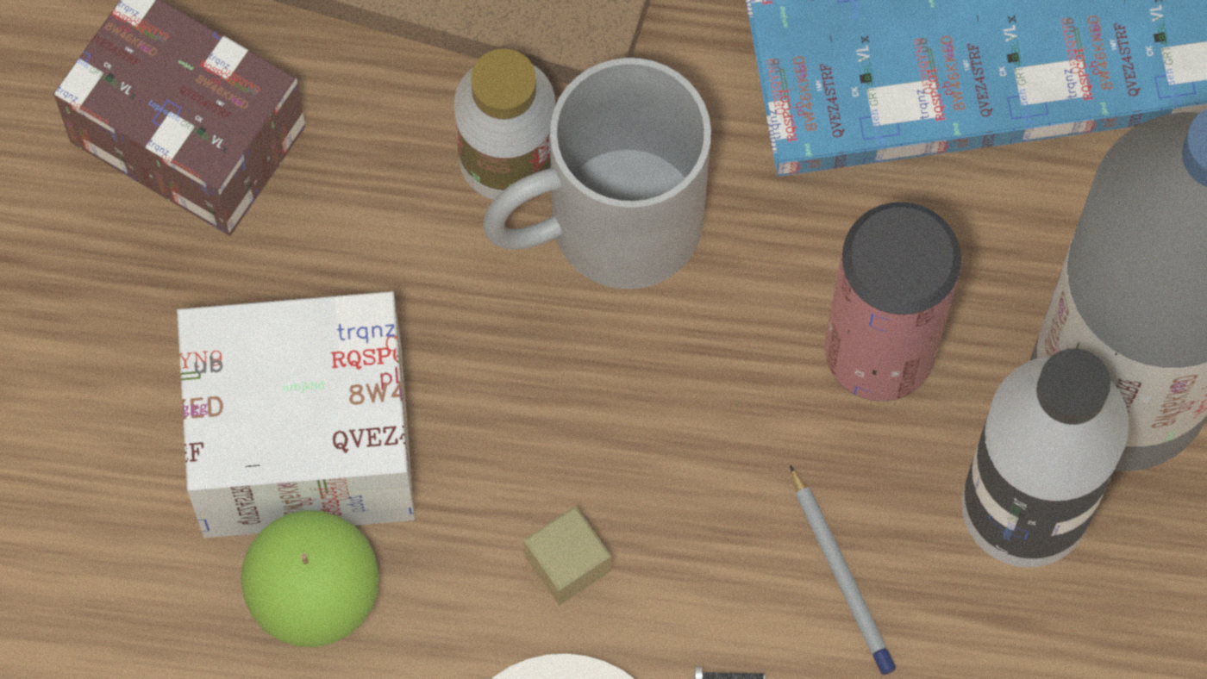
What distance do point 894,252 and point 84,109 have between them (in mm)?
390

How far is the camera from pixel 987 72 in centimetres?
182.9

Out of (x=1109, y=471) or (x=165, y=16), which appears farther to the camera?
(x=165, y=16)

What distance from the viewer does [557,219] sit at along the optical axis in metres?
1.785

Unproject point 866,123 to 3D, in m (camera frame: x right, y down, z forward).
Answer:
(0.126, -0.104, 1.820)

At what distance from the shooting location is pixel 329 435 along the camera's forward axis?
170.4 centimetres

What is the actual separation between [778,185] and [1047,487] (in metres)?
0.254

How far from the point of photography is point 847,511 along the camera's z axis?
69.98 inches

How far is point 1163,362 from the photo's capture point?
5.350 ft

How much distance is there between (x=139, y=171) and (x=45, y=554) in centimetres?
18.9

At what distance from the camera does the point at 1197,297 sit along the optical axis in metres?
1.560

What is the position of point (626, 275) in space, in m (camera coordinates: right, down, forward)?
(0.011, -0.030, 1.794)

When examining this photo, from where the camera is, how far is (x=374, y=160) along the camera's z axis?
6.012ft

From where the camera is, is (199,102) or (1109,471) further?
(199,102)

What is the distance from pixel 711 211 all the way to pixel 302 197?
19.7cm

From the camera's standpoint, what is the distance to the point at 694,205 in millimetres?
1750
